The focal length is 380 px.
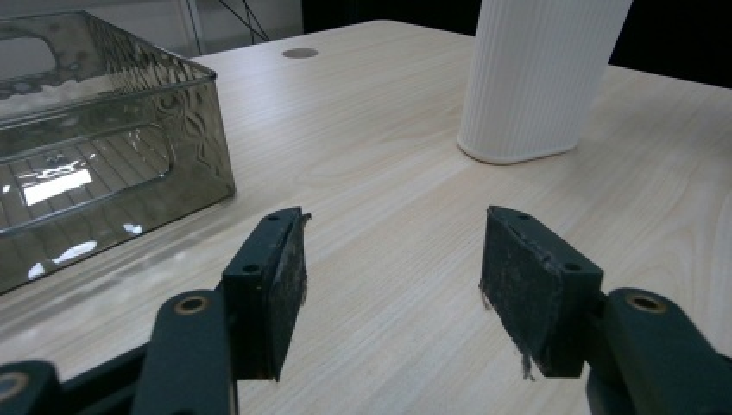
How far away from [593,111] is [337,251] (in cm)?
32.3

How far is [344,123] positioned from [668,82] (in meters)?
0.416

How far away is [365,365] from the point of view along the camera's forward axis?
0.512ft

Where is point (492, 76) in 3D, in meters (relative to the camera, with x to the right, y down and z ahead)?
(0.088, -0.091, 0.258)

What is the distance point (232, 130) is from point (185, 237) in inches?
5.69

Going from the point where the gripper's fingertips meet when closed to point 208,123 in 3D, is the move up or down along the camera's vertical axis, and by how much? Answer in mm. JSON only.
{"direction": "up", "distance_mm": 55}

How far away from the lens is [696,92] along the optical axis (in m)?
0.427

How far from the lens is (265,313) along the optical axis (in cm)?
7.0

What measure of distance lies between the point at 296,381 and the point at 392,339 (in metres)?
0.044

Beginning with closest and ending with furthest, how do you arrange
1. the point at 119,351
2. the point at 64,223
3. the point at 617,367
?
the point at 617,367 → the point at 119,351 → the point at 64,223

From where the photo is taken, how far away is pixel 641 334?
5.5cm

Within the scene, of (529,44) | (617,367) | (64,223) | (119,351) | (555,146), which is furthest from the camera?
(555,146)

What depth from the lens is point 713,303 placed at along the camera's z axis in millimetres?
183

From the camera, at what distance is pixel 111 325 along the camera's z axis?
0.170 meters

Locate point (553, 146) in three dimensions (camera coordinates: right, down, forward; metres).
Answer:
(0.147, -0.048, 0.292)

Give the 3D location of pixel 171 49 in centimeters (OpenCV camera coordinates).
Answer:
(-76.8, -62.8, 147.3)

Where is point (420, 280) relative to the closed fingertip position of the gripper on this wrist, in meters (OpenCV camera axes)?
(0.019, 0.030, 0.080)

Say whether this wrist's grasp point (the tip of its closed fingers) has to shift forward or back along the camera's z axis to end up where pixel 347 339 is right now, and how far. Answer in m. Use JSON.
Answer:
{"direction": "forward", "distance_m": 0.052}

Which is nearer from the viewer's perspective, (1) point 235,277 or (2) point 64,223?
(1) point 235,277

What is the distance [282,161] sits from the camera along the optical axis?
0.290 meters

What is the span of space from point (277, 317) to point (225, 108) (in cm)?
34.6

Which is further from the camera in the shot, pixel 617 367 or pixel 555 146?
pixel 555 146

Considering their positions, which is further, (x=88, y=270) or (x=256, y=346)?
(x=88, y=270)

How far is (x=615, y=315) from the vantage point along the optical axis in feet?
0.198

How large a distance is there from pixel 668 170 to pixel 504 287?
11.28 inches

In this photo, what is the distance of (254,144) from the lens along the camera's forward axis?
12.28 inches

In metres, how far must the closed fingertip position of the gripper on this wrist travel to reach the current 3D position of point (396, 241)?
0.105
